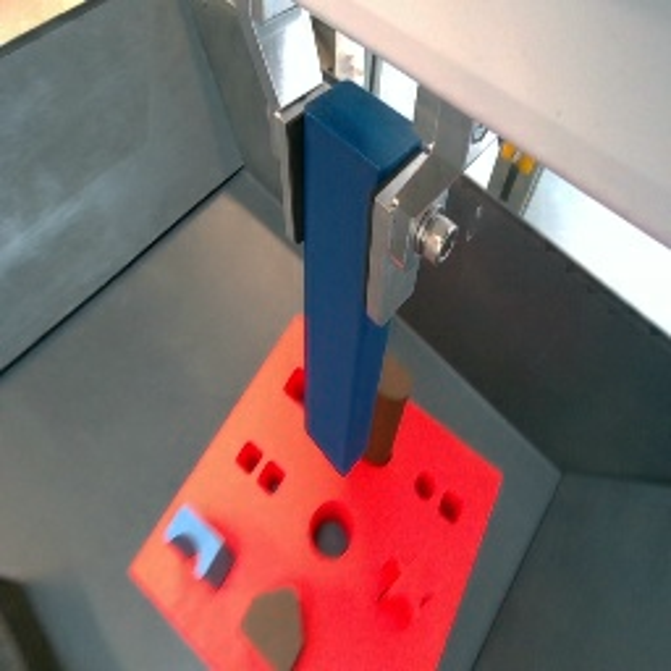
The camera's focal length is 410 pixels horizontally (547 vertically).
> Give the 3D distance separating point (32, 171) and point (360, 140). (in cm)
~48.6 centimeters
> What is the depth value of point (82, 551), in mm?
~378 millimeters
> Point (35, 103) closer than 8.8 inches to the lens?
no
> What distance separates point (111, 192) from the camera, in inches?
~19.4 inches
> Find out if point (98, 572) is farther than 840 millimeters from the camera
no
